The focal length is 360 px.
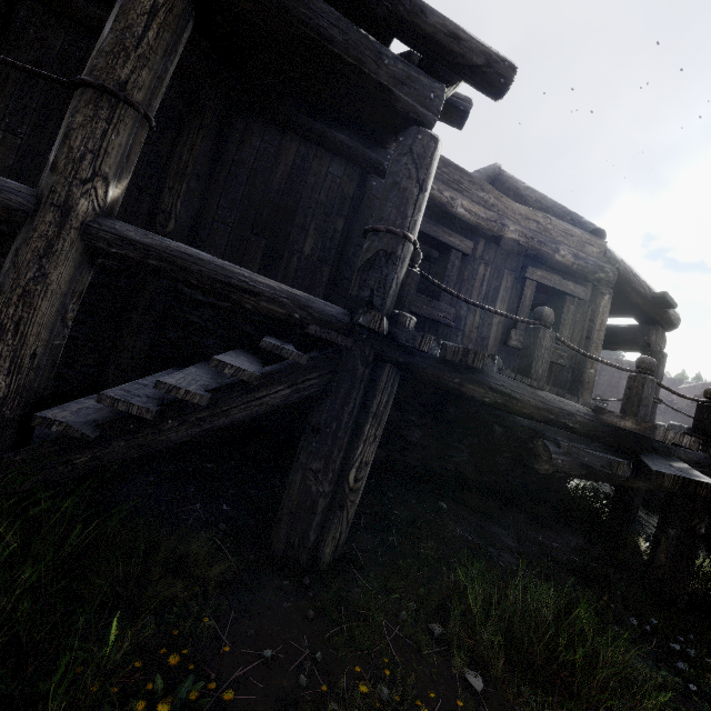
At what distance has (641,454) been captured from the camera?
377cm

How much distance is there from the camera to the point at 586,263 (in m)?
6.35

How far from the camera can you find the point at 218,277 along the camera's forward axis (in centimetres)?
266

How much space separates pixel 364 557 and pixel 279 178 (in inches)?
188

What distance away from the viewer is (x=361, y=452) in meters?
2.97

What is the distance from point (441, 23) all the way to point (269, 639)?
4.73 meters

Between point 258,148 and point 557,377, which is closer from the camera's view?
point 258,148

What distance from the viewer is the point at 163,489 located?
336 cm

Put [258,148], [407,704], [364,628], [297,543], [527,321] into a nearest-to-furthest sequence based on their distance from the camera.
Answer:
1. [407,704]
2. [364,628]
3. [297,543]
4. [527,321]
5. [258,148]

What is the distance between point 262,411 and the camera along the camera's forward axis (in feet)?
9.13

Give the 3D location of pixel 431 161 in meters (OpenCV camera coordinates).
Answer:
(0.68, -1.74, 3.18)

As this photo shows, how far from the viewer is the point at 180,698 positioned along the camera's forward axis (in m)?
1.65

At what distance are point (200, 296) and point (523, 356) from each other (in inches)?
157

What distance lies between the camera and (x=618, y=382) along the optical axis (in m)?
29.3

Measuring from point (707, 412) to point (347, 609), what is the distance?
16.7ft

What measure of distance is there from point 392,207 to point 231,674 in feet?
11.0

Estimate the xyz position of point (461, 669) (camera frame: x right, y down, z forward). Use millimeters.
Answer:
(698, 2064, 2338)

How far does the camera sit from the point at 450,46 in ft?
9.93

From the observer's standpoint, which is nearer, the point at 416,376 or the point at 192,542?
the point at 192,542

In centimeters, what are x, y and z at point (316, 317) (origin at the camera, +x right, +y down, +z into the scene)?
(-32, -31, 286)

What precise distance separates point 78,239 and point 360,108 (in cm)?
251

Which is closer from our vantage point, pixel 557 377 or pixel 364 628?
pixel 364 628

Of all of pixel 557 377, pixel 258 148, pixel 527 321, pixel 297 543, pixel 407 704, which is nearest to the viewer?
pixel 407 704
